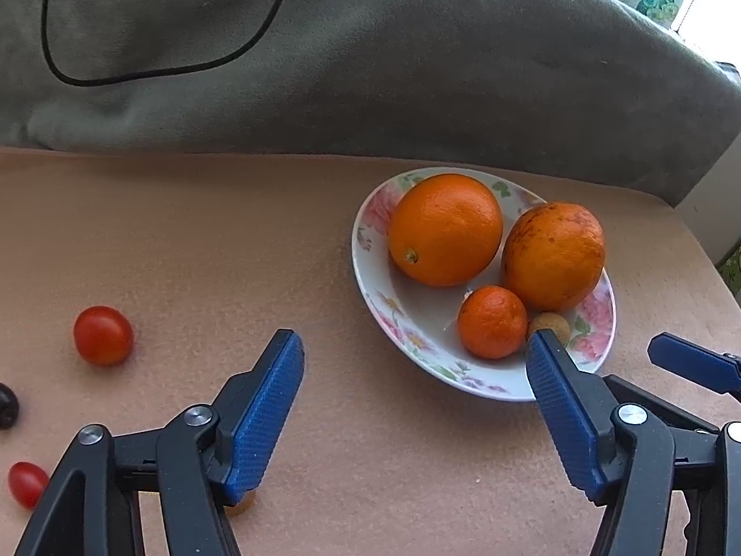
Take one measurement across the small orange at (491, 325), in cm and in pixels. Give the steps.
True span ≈ 4.0 cm
Edge pixels: (481, 357), (504, 288)
Apparent span = √((504 − 481)² + (357 − 288)²) = 73 px
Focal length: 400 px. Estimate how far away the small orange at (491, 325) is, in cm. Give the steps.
Depth = focal length × true span / apparent span = 400 × 4.0 / 73 = 21.9 cm
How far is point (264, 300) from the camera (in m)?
0.208
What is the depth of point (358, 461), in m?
0.164
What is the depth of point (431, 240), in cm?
21.0
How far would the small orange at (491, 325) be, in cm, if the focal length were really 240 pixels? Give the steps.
Depth = focal length × true span / apparent span = 240 × 4.0 / 73 = 13.2 cm
